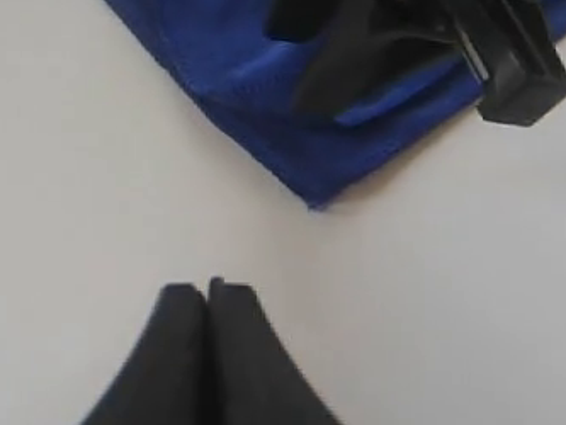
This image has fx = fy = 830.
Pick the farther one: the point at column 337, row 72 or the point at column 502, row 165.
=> the point at column 502, row 165
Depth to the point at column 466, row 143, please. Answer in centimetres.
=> 36.9 cm
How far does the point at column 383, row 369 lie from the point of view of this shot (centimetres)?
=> 32.5 cm
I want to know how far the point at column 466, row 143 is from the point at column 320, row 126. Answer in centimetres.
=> 6.2 cm
